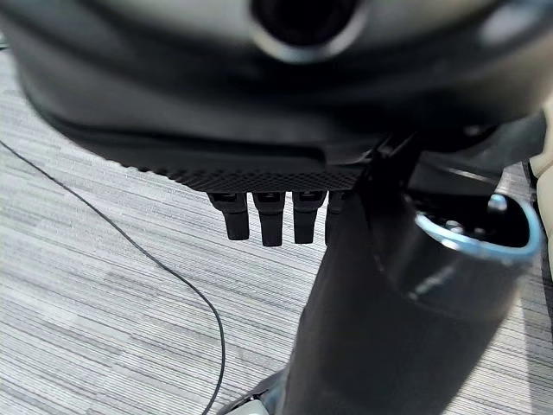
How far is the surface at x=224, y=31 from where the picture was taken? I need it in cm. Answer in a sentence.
The distance from the camera to the surface at x=224, y=31 is 4.3 centimeters.
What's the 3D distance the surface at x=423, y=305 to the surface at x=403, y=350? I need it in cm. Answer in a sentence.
The Euclidean distance from the surface at x=423, y=305 to the surface at x=403, y=350 measures 1.6 centimeters.
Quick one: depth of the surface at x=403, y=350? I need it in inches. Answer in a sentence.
The camera sees the surface at x=403, y=350 at a depth of 2.8 inches.
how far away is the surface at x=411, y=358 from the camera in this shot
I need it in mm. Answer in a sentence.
Relative to the camera, the surface at x=411, y=358 sits at a depth of 70 millimeters.
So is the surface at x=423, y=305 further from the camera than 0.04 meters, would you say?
Yes.
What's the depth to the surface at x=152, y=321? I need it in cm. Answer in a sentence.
Along the camera's viewing axis, the surface at x=152, y=321 is 65.4 centimeters out.
